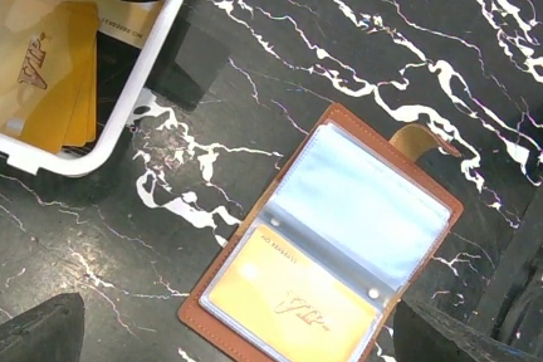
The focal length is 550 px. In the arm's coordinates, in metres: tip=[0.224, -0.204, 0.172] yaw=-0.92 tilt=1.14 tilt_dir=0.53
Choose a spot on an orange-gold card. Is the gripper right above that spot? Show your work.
Orange-gold card: pixel (274, 292)
Spot straight below the gripper: (168, 345)
Gap right in the image ≈ 0.056 m
Gap up in the image ≈ 0.029 m
Image right, in the arm's axes = (cos(yaw), sin(yaw)) = (cos(-0.92), sin(-0.92)) = (0.606, -0.796)
Image up, in the arm's axes = (-sin(yaw), cos(yaw)) = (0.796, 0.606)
Move = gap right × image right + gap up × image up = 0.056 × (0.606, -0.796) + 0.029 × (0.796, 0.606) = (0.057, -0.027) m
New position = tip + move = (0.224, -0.204) + (0.057, -0.027) = (0.281, -0.231) m
Length of the move = √(0.057² + (-0.027)²) = 0.063 m
Lined up (within 0.02 m)? 0.063 ≥ 0.02, so no
